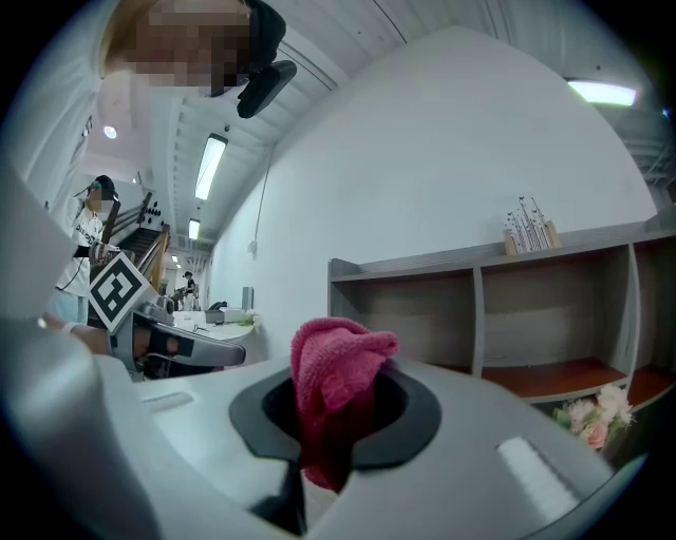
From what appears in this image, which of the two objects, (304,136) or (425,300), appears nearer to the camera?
(425,300)

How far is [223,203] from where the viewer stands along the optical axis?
2490mm

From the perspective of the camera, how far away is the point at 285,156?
1.18 meters

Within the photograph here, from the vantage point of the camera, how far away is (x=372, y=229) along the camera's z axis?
504 mm

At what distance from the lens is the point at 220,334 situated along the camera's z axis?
620 mm

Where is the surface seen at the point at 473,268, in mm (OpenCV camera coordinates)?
(212, 0, 203)

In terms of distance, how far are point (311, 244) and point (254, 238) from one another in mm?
850

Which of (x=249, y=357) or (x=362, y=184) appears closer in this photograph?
(x=362, y=184)

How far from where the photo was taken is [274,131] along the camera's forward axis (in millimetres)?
1354

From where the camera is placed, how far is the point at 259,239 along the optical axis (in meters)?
1.19

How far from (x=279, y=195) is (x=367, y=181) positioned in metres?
0.78

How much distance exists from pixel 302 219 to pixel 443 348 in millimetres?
783

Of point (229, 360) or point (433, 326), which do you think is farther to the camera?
point (433, 326)

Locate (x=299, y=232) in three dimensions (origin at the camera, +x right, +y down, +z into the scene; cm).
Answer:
(-19.2, -18.6, 79.5)

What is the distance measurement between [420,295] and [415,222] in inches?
7.98

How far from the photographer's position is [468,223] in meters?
0.31

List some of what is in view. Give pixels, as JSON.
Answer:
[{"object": "cloth", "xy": [330, 369]}]

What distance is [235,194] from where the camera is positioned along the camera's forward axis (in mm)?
2322
